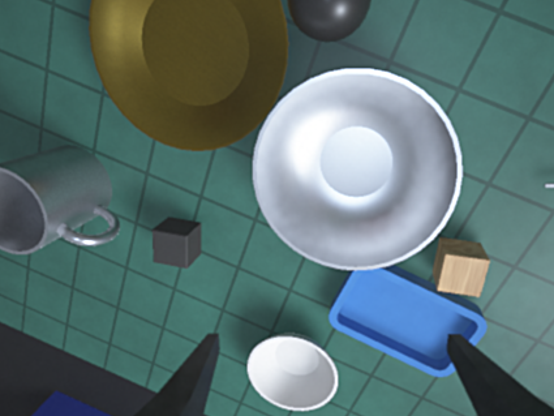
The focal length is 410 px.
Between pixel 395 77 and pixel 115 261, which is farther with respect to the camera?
pixel 115 261

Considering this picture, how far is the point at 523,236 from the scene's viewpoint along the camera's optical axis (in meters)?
0.35

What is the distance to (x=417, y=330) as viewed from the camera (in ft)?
1.31

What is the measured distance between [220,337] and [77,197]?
21.3cm

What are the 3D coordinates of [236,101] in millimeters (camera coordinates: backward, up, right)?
(-360, 93, -35)

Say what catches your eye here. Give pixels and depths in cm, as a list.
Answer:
- tray [404, 316]: 39.9 cm
- bowl [357, 168]: 35.9 cm
- ball [329, 1]: 27.1 cm
- plate [189, 51]: 35.9 cm
- cube [460, 266]: 33.5 cm

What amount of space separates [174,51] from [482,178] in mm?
287

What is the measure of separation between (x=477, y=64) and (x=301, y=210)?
183mm

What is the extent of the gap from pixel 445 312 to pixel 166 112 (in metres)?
0.32

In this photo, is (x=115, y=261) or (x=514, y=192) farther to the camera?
(x=115, y=261)

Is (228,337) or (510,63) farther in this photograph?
(228,337)

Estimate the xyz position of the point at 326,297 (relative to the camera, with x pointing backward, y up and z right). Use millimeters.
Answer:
(-415, -93, 51)

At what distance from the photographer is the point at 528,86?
0.31m

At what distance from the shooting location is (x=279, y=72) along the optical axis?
0.33 metres

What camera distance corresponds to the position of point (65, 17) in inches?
14.93

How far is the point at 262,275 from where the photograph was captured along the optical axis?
0.42 metres

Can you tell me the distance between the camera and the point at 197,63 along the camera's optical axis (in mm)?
361

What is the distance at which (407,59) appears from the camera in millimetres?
325
